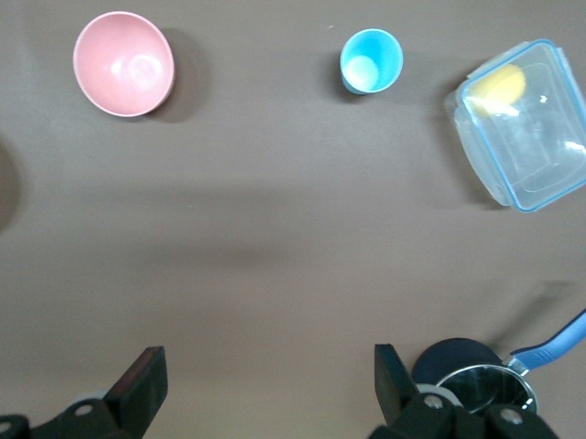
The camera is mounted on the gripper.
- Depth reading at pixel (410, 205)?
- 56.5 cm
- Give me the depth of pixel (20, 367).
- 62.2 cm
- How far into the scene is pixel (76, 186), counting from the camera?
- 56.6 cm
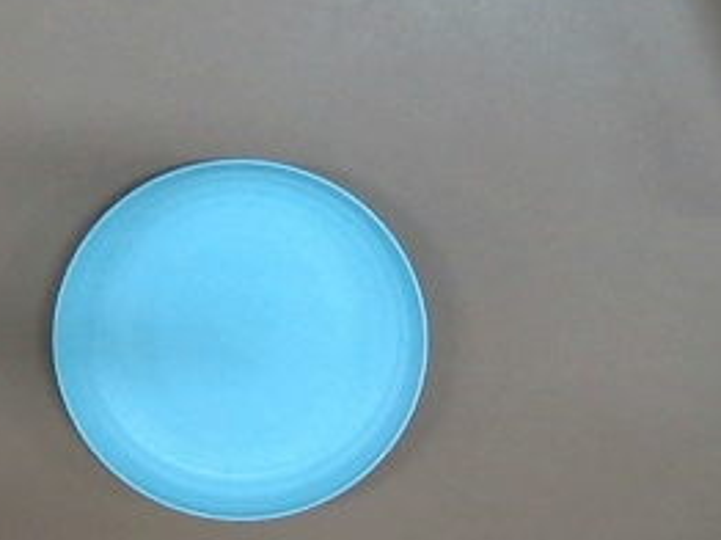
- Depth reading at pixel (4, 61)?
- 54.9 cm
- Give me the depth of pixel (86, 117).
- 55.9 cm
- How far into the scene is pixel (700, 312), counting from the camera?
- 61.1 cm
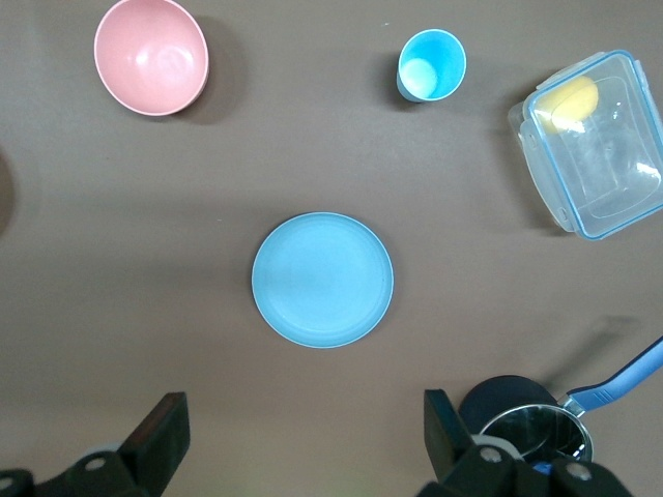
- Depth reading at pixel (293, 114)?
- 54.6 cm
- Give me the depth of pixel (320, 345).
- 59.2 cm
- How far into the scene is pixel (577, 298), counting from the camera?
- 59.8 cm
